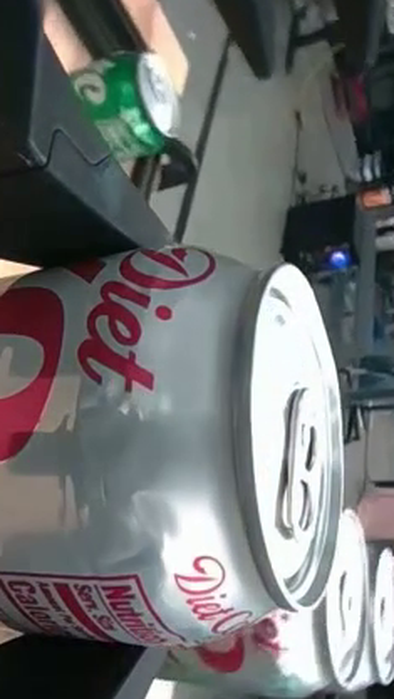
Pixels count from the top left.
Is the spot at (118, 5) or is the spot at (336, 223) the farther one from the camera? It would be the spot at (336, 223).
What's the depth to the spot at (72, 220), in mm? Looks like 77 mm.
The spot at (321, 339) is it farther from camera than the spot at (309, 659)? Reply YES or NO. NO
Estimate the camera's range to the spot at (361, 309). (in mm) 3246 mm from the camera.
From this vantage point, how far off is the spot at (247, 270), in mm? 84 mm, roughly.
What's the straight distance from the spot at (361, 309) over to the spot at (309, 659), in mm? Around 3257 mm.
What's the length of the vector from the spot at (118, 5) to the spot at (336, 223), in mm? Around 3017 mm.
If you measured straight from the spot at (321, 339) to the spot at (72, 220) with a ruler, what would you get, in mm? Looks like 46 mm.
